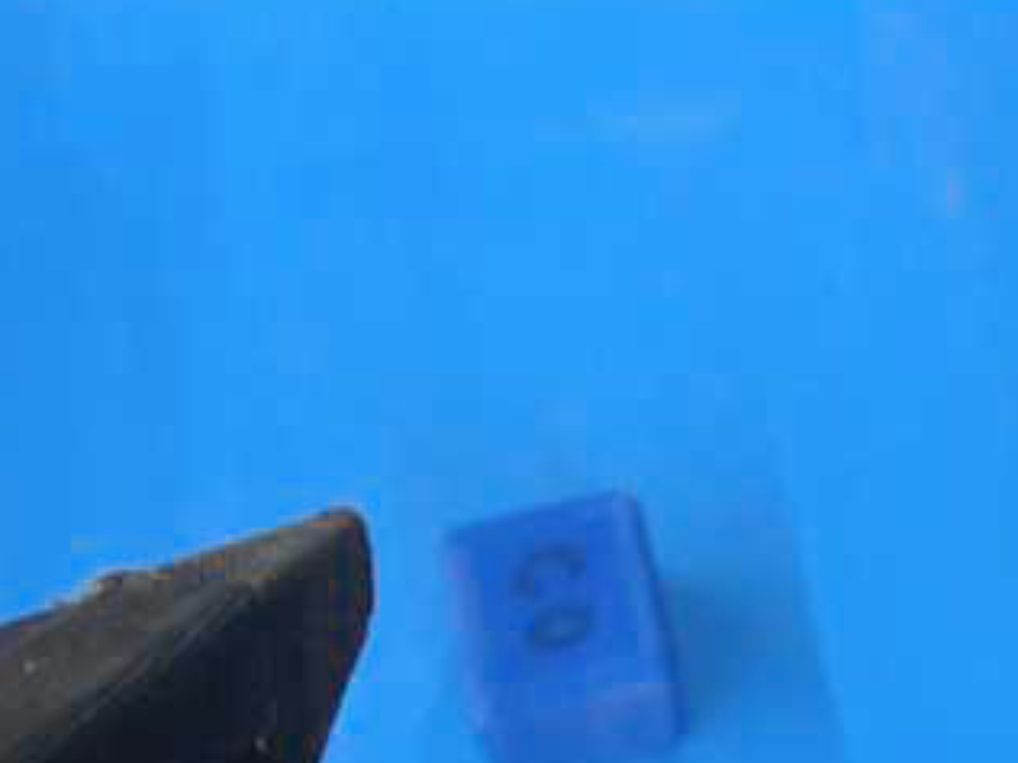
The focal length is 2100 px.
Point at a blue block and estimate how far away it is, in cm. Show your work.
Pixel: (558, 600)
Opposite edges: (532, 510), (592, 760)
Apparent size = sqrt((592 - 532)**2 + (760 - 510)**2) = 257 px
True size ~ 5.0 cm
Distance = focal length * true size / apparent size = 2100 * 5.0 / 257 = 40.9 cm
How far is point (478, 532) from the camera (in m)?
0.40
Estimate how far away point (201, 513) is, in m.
0.44
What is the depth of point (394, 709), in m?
0.42
